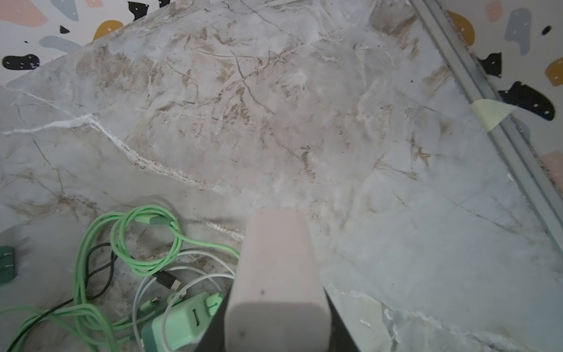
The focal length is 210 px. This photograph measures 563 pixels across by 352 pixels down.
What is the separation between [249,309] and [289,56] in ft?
0.82

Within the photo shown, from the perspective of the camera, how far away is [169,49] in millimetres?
274

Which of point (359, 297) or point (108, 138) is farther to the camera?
point (108, 138)

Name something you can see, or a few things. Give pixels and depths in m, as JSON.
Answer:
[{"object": "white plug", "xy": [277, 277], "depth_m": 0.066}, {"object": "mint green plug", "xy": [179, 327], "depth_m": 0.175}]

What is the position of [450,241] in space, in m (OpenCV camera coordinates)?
(0.148, 0.053, 0.194)

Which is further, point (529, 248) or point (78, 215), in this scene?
point (78, 215)

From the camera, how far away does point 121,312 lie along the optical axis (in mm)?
225

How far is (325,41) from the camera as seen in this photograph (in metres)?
0.24

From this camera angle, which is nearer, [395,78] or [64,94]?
[395,78]

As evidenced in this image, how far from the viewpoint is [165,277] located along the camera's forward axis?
21.5 cm

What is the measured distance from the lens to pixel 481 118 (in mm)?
209

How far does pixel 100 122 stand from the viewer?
269mm

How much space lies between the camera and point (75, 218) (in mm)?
251

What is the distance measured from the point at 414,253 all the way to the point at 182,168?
247mm

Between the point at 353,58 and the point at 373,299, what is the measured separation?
22.6 cm

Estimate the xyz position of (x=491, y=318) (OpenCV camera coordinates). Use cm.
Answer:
(17.1, 10.8, 18.2)

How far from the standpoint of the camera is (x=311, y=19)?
0.822 ft

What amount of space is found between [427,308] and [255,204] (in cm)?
17.4
